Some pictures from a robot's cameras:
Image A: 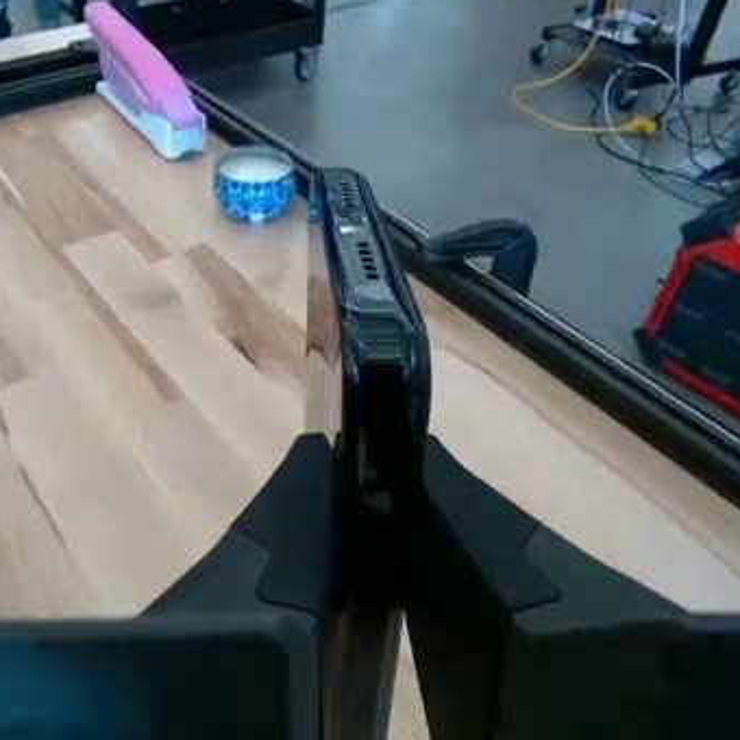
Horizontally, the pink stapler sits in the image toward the left.
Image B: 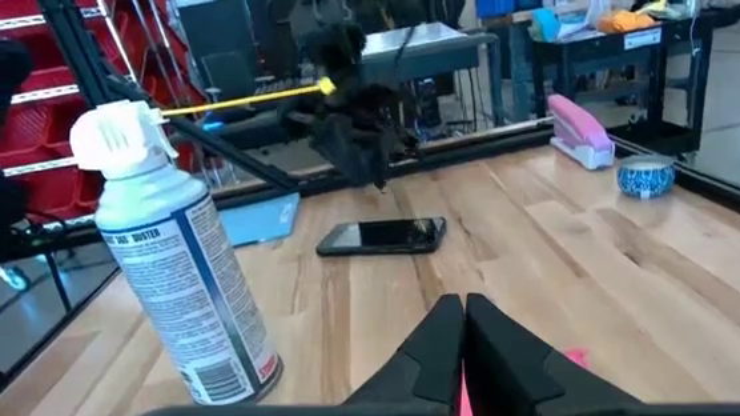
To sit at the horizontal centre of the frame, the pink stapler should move left.
